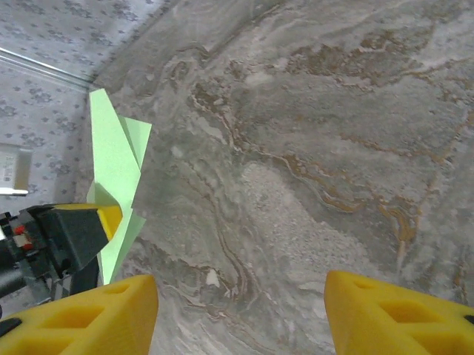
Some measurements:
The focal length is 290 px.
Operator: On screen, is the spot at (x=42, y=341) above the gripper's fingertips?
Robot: No.
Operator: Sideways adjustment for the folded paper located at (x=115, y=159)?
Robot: About 12.4 cm left.
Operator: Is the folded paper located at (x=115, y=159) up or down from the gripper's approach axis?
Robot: Move the gripper down.
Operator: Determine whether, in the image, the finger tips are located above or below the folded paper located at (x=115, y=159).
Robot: In the image, the finger tips are below the folded paper located at (x=115, y=159).
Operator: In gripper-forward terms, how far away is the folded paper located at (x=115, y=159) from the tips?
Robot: 20.2 cm forward.
